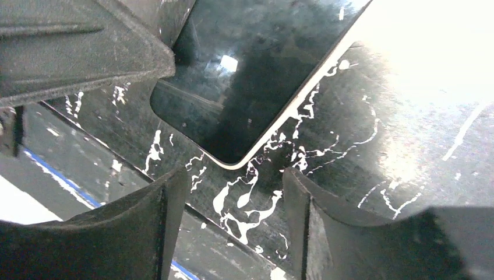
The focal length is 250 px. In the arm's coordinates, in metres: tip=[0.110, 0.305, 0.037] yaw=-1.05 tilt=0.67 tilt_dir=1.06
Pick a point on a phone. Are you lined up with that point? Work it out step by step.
Phone: pixel (244, 76)
Spot straight below the gripper: (247, 159)
Error right in the image ≈ -0.001 m
Error up in the image ≈ 0.054 m
Image right, in the arm's axes = (cos(yaw), sin(yaw)) = (cos(-1.05), sin(-1.05)) = (0.498, -0.867)
Image up, in the arm's axes = (-sin(yaw), cos(yaw)) = (0.867, 0.498)
Move = error right × image right + error up × image up = -0.001 × (0.498, -0.867) + 0.054 × (0.867, 0.498) = (0.046, 0.028) m
Goal = tip + move = (0.110, 0.305) + (0.046, 0.028) = (0.156, 0.333) m
Length of the move = √(0.046² + 0.028²) = 0.054 m
Lined up (within 0.02 m)? 0.054 ≥ 0.02, so no
